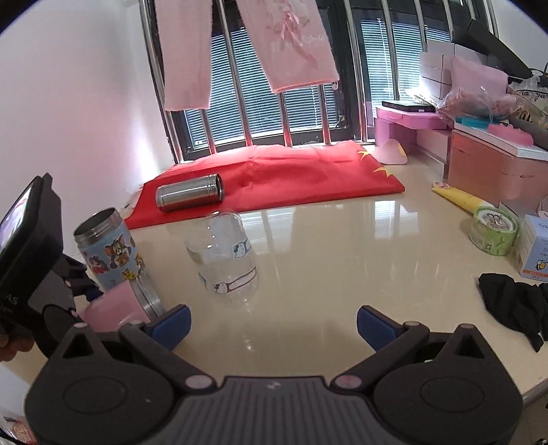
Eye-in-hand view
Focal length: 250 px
camera-to-cream table near <343, 246> distance (mm) = 336
pink cup (x, y) = <116, 306>
farther from camera (the red cloth near <291, 178> vs point <235, 281>) = red cloth near <291, 178>
